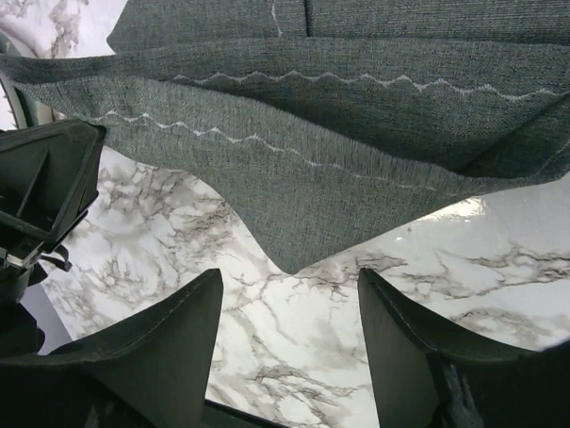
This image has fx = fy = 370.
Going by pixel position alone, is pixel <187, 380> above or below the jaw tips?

Below.

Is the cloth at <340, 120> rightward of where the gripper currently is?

Yes.

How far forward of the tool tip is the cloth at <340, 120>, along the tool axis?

Roughly 10.8 centimetres.

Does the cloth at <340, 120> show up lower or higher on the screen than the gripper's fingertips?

Higher.

